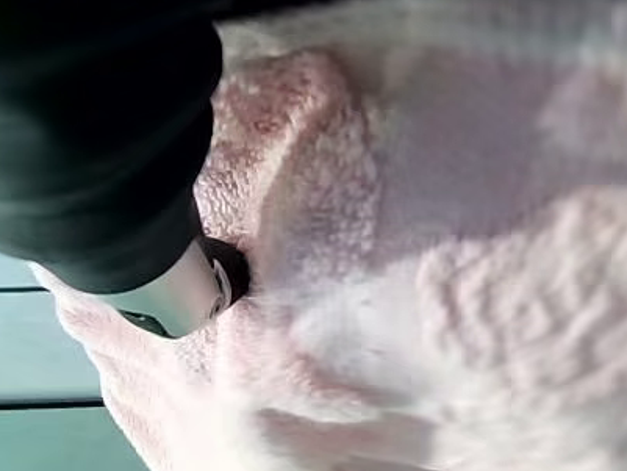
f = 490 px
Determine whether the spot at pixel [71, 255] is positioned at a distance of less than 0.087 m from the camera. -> Yes
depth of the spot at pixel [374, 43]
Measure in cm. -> 11.9 cm, roughly.
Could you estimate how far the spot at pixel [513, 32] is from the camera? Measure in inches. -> I'd estimate 4.9 in.
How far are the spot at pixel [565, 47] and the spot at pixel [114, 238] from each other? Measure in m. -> roughly 0.120 m
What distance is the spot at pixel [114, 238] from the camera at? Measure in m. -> Estimated at 0.069 m.
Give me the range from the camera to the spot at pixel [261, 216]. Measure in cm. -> Looks like 12.3 cm.
